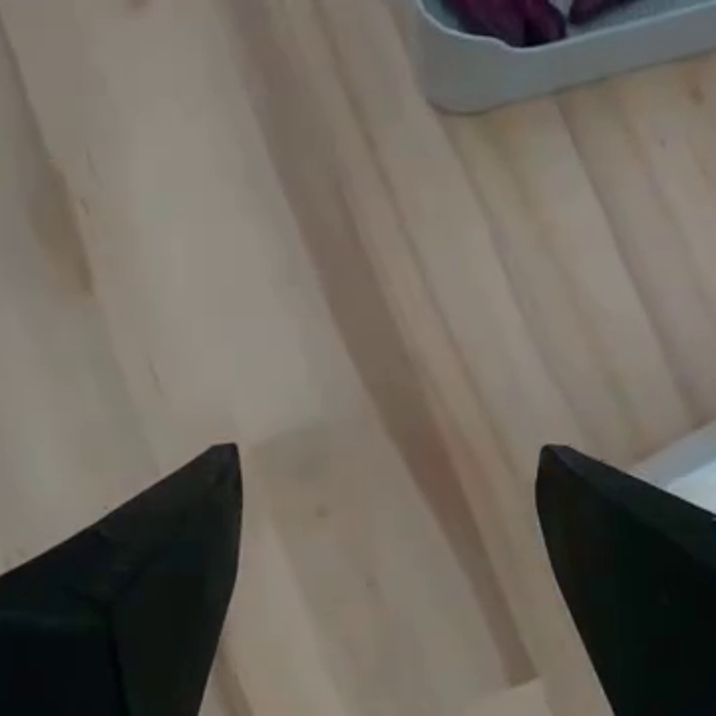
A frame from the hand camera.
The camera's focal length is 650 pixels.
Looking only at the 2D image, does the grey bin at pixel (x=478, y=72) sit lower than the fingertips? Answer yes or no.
No.

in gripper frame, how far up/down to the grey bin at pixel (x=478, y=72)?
3 in up.

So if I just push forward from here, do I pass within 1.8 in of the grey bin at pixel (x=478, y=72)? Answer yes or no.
no

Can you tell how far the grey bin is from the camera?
Roughly 11 in.

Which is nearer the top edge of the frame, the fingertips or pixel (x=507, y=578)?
The fingertips.

